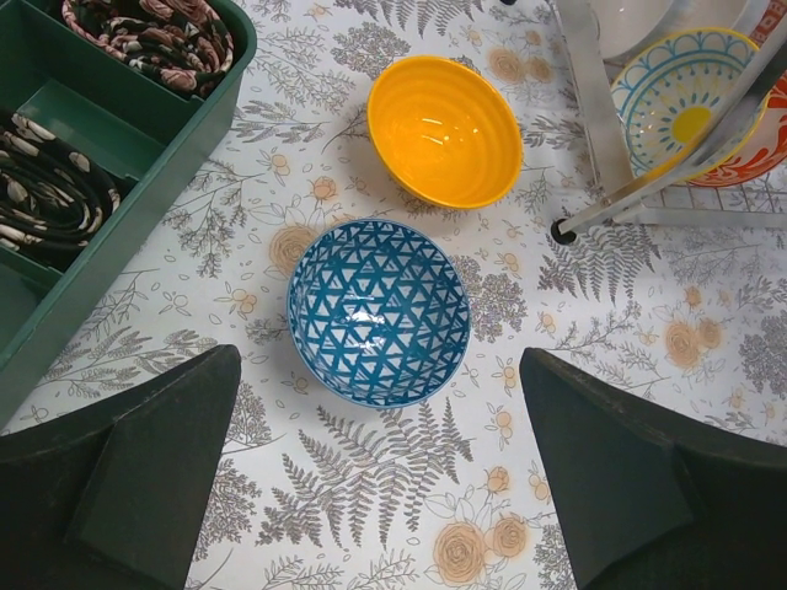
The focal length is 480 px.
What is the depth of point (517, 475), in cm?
35.8
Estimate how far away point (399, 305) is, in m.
0.342
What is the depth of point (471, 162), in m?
0.391
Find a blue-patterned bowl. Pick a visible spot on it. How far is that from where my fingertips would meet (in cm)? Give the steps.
Where the fingertips would meet: pixel (379, 357), depth ~ 14.9 cm
Blue-patterned bowl: pixel (379, 311), depth ~ 34.1 cm
Forward = object depth - fingertip depth = 34.1 - 14.9 = 19.2 cm
Right of the fingertips ~ -0.2 cm
Down from the fingertips ~ -0.9 cm
Straight-line distance = sqrt(forward**2 + right**2 + down**2) = sqrt(19.2**2 + (-0.2)**2 + (-0.9)**2) = 19.2 cm
